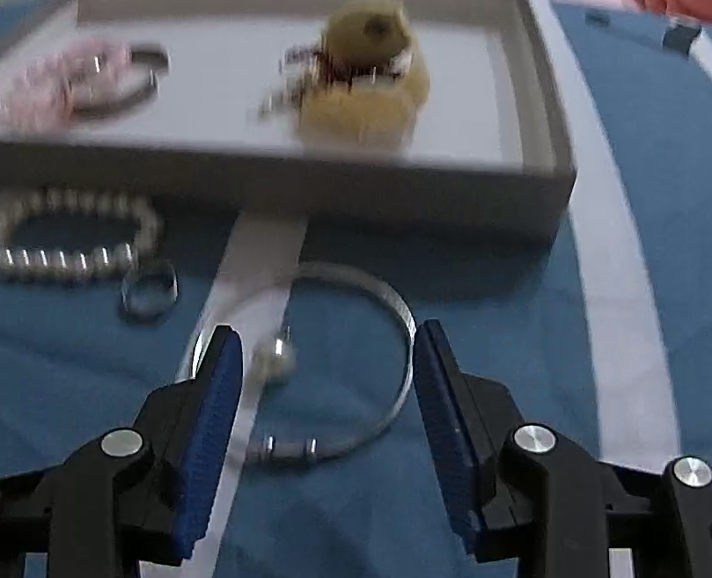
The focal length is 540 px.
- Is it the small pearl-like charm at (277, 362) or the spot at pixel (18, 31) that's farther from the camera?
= spot at pixel (18, 31)
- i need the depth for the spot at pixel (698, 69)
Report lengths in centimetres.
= 28.8
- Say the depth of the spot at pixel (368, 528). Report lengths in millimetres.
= 137
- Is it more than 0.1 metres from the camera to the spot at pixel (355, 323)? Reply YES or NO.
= YES
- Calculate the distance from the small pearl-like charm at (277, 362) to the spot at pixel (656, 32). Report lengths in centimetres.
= 35.5
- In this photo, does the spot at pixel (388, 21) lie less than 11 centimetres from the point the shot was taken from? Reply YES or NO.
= NO
